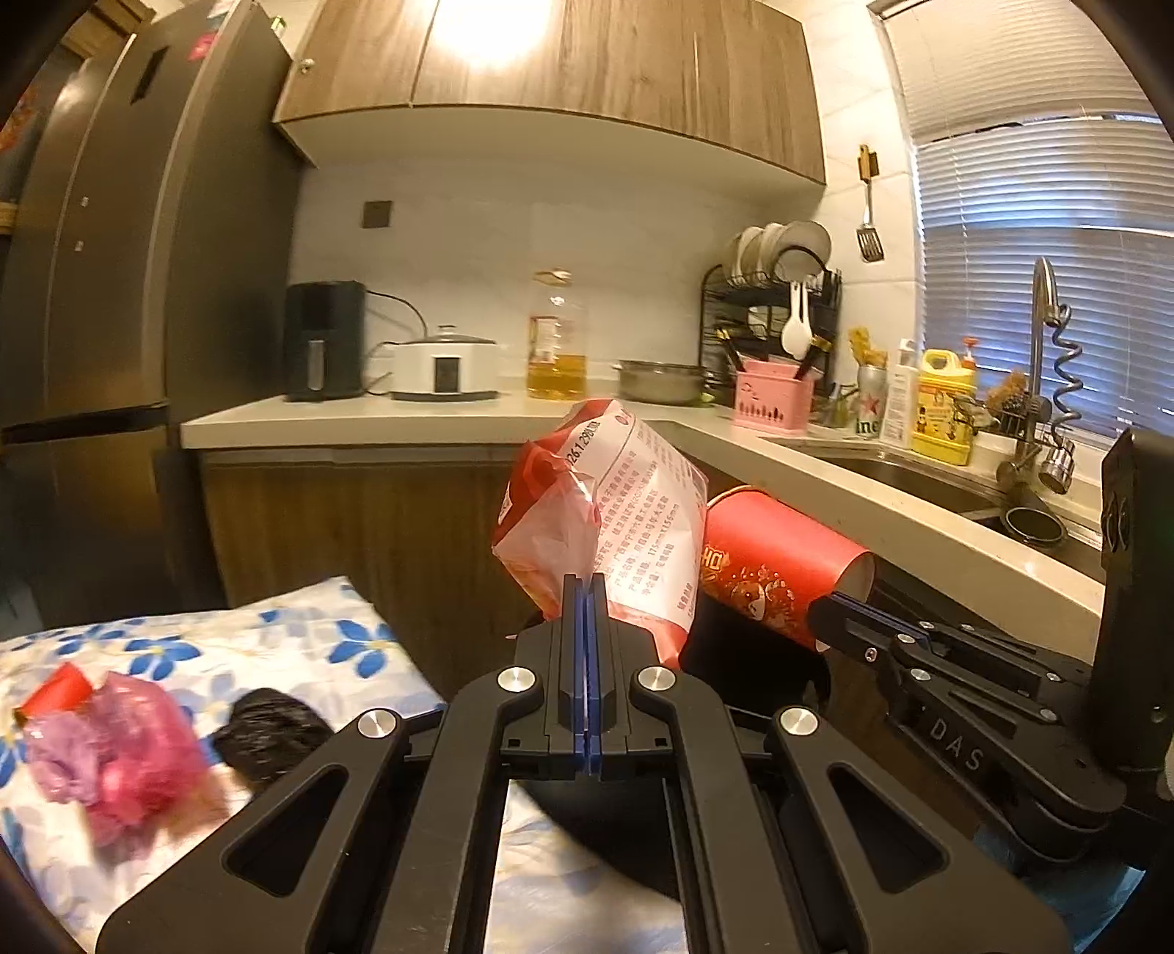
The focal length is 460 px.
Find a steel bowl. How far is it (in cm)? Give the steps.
Location: (661, 379)
Endpoints: (618, 379), (704, 387)
Span in the image = sqrt((704 - 618)^2 + (387 - 379)^2) = 86 px
Physical span ≈ 23.6 cm
Depth = focal length * physical span / span in the image = 460 * 23.6 / 86 = 126.2 cm
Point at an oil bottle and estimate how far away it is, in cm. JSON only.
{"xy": [556, 338], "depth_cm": 109.5}
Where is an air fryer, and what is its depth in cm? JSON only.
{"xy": [323, 342], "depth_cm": 91.3}
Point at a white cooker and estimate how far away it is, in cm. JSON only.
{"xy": [445, 364], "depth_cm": 94.9}
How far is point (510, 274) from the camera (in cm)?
122.4
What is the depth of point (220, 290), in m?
0.689
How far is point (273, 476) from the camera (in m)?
0.707
